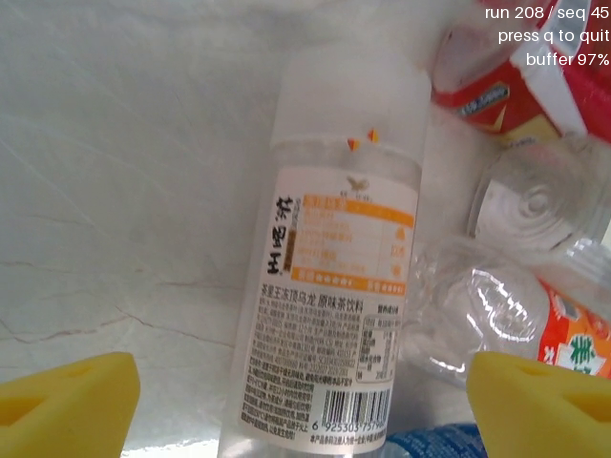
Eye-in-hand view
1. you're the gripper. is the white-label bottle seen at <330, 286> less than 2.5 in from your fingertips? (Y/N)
Y
